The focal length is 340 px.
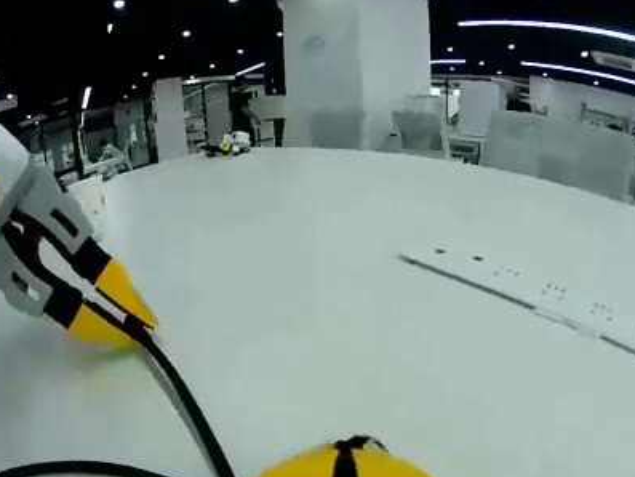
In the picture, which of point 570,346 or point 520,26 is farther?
point 520,26

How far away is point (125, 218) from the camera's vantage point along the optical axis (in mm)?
528

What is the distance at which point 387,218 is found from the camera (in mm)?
386

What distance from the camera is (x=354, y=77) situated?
2.535 meters

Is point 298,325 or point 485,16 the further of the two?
point 485,16

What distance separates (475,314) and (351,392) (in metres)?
0.103

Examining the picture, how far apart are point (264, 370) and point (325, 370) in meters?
0.032

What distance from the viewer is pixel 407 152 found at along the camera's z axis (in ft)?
7.913

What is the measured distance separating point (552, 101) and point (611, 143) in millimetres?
5528

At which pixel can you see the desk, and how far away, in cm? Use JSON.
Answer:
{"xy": [355, 296], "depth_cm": 22.8}

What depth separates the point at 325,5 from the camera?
249.0 cm

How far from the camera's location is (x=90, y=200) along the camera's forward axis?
1.627 ft

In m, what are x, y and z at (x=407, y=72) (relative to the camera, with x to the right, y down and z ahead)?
(0.788, -1.567, 2.791)

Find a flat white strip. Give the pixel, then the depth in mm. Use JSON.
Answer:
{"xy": [568, 312], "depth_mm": 180}

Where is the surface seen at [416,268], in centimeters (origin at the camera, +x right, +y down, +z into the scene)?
(8.0, 2.3, 26.3)

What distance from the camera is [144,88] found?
235.76 inches

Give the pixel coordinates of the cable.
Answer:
(186, 400)

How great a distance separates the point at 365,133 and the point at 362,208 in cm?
239.2

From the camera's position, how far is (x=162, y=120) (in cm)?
693.3

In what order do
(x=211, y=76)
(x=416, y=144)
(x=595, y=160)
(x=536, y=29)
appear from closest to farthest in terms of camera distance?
1. (x=595, y=160)
2. (x=416, y=144)
3. (x=536, y=29)
4. (x=211, y=76)
